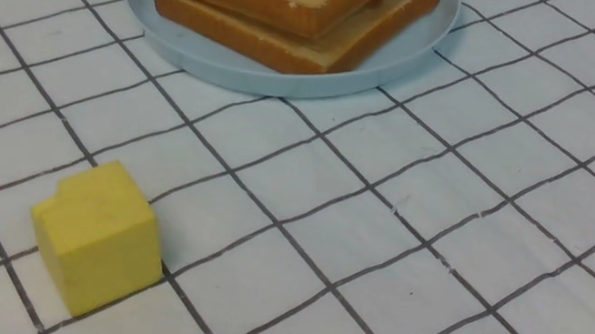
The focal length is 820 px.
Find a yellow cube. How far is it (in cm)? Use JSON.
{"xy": [96, 228], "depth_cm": 29.2}
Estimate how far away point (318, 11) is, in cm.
39.8
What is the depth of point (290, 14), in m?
0.405
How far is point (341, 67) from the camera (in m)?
0.429
